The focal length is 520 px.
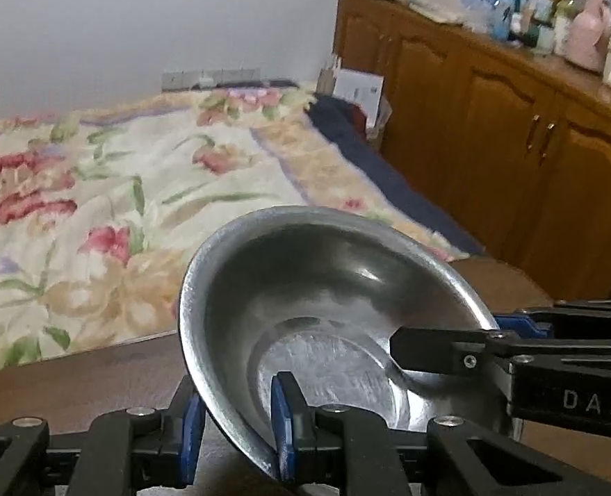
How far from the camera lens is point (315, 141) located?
111.7 centimetres

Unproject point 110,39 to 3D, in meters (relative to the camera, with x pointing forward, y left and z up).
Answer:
(1.628, 0.665, 0.742)

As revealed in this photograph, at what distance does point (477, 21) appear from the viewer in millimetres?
1425

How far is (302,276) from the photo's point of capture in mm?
206

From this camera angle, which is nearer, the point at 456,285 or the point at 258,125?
the point at 456,285

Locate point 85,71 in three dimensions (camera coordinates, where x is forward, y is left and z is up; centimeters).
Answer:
(163.9, 76.2, 63.3)

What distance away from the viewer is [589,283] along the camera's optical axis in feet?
3.869

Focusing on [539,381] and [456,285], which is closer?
[539,381]

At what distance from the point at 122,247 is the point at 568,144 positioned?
106.1cm

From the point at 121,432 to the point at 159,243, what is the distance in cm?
71.0

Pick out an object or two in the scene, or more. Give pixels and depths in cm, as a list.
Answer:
- floral quilt (16,217): 75.6 cm

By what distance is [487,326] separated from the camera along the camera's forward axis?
20.0 centimetres

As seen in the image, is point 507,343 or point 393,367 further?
point 393,367

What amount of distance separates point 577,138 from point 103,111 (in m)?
1.146

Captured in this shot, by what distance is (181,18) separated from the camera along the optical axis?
170.8 cm

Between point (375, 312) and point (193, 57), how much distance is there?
1.819 meters

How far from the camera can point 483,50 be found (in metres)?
1.349

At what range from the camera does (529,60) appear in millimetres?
1246
